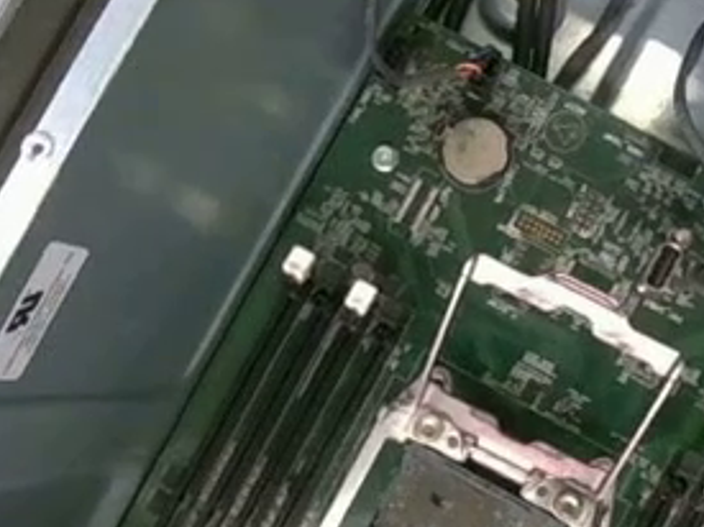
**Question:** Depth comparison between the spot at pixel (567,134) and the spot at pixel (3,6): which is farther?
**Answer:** spot at pixel (3,6)

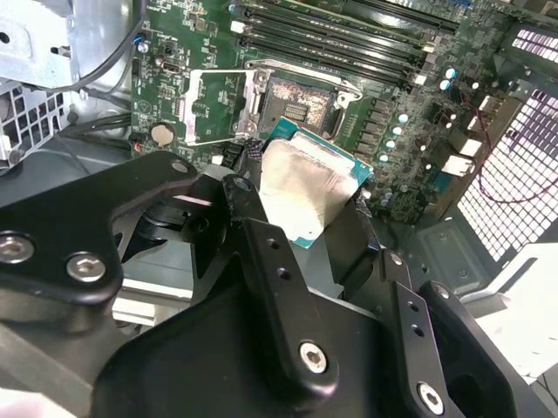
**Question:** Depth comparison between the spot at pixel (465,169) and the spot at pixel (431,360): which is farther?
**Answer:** spot at pixel (465,169)

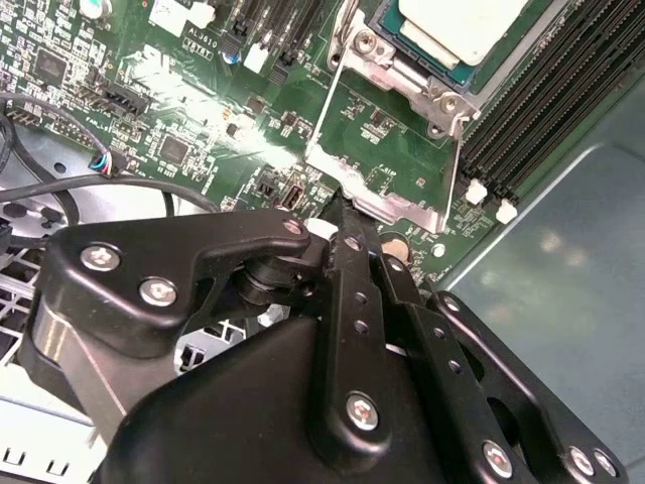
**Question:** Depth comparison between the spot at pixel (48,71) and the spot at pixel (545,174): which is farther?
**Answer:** spot at pixel (545,174)

